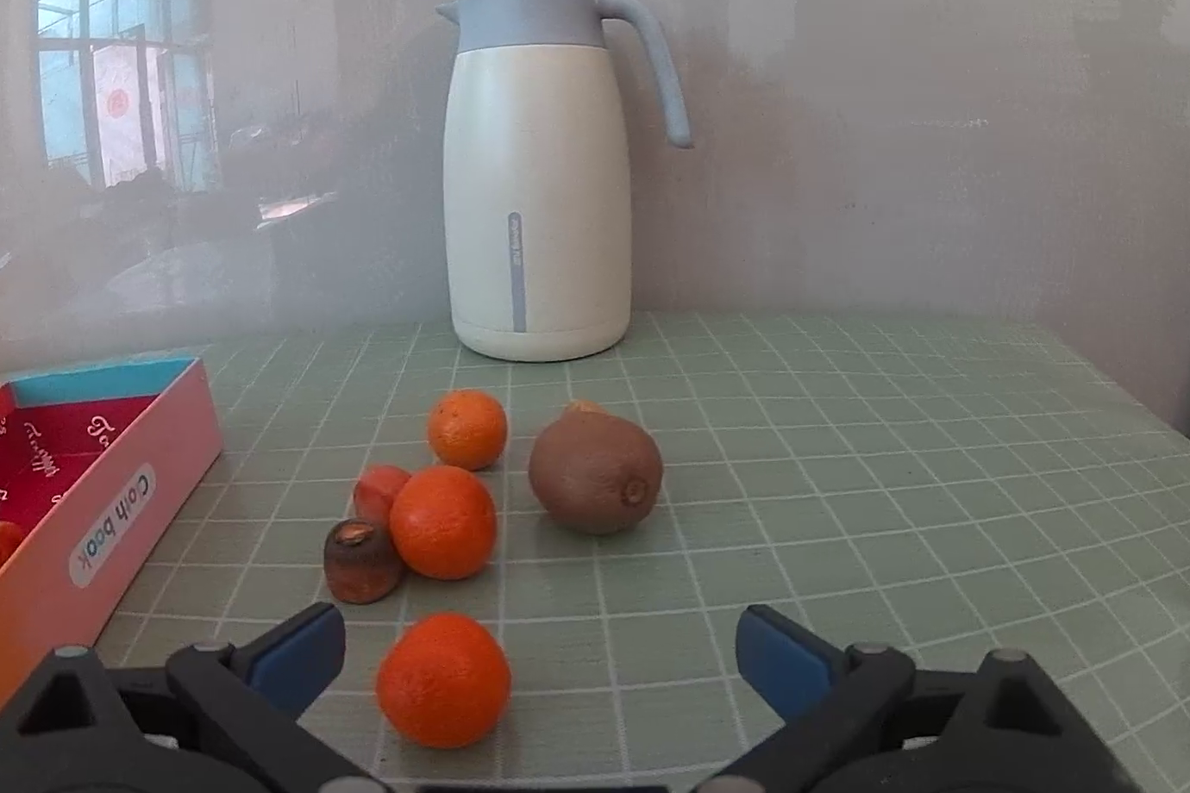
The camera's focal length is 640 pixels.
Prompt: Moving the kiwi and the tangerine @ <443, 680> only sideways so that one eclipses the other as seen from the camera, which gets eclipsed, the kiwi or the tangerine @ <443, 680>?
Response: The kiwi.

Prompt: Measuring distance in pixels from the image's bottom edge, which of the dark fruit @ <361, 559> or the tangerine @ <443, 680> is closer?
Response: The tangerine.

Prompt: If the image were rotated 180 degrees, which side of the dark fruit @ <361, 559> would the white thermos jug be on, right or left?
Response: Left.

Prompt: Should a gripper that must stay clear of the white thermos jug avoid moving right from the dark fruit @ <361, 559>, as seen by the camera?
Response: Yes.

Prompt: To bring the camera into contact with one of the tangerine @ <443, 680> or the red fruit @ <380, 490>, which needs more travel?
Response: The red fruit.

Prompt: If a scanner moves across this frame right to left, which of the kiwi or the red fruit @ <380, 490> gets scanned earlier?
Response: The kiwi.

